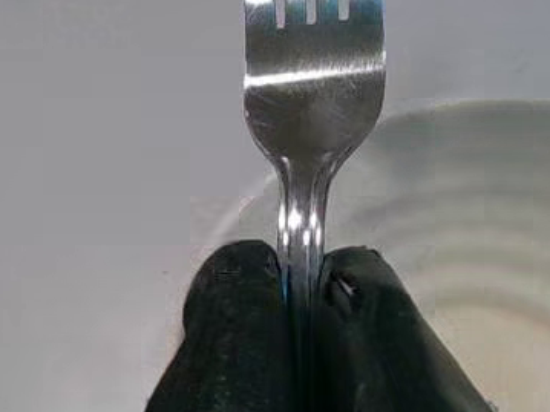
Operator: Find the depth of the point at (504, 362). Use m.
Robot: 0.187
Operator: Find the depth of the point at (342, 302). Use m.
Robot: 0.079
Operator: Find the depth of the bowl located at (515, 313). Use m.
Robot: 0.194
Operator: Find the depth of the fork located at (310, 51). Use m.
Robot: 0.117
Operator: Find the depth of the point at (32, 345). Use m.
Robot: 0.278
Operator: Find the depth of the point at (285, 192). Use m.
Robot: 0.110
